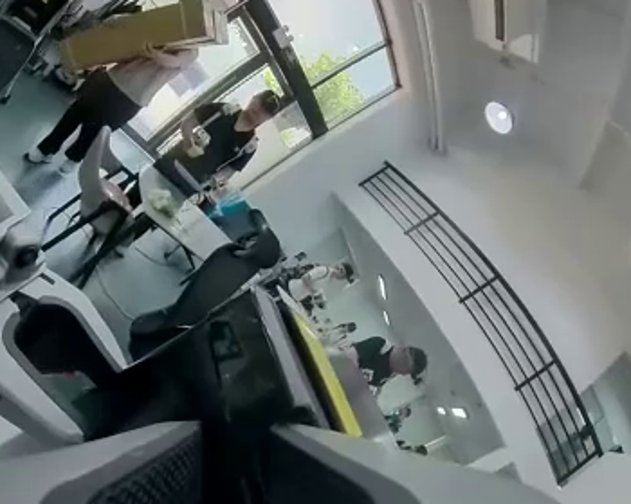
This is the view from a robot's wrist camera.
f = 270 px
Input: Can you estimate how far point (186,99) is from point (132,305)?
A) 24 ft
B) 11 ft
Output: B
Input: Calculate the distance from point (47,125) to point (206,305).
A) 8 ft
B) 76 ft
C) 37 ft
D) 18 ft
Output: A
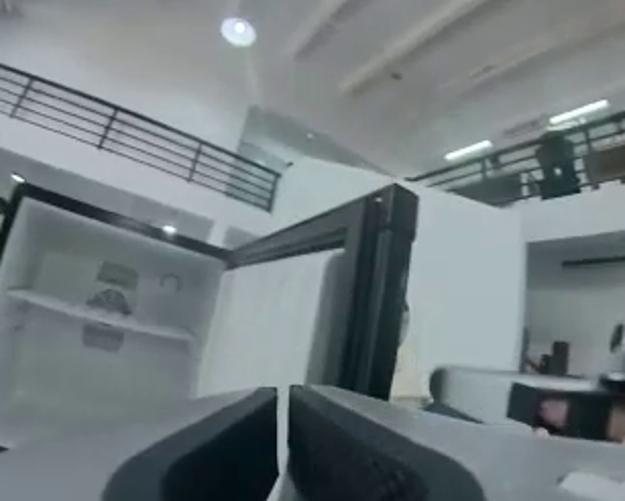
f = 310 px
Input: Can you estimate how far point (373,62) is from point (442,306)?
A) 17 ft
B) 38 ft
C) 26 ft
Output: A
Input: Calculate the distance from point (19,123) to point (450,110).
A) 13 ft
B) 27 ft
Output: B
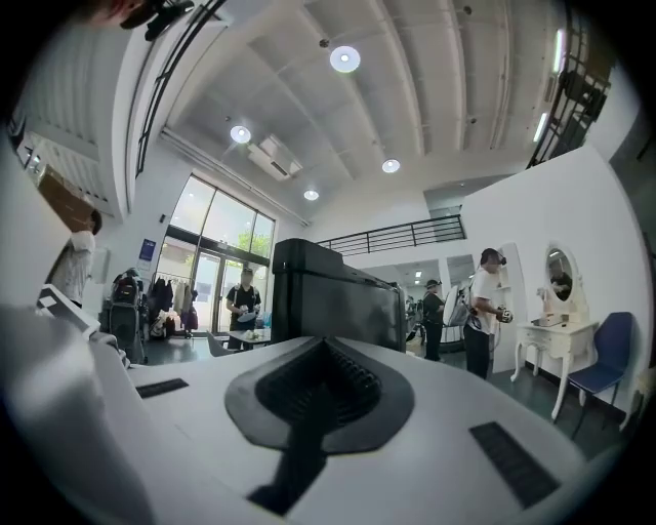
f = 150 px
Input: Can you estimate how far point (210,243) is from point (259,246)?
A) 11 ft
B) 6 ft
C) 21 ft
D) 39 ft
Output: B
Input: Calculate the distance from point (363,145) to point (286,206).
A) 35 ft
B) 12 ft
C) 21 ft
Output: B
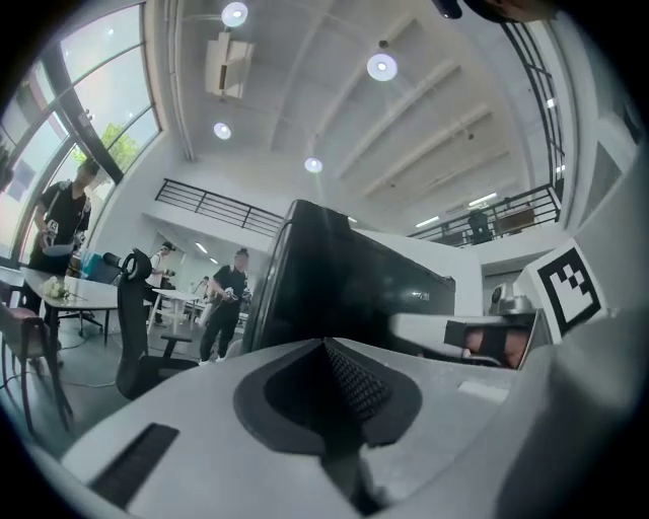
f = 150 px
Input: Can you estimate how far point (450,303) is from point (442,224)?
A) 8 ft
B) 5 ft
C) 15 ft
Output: C
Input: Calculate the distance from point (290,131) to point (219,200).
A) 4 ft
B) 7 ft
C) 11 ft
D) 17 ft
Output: C
